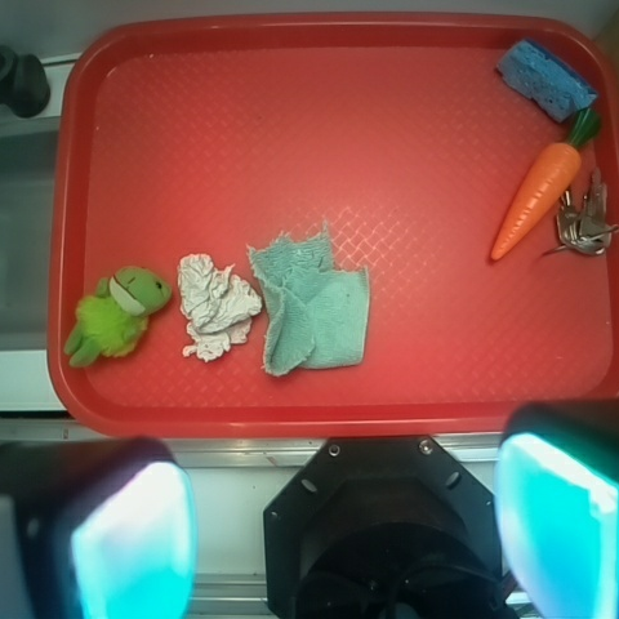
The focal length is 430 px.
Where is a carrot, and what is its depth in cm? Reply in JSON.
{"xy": [537, 200], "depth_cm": 28.7}
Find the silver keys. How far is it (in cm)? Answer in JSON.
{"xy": [584, 225], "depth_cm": 29.8}
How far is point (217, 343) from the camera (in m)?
0.289
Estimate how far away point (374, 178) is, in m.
0.309
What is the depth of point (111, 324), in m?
0.276
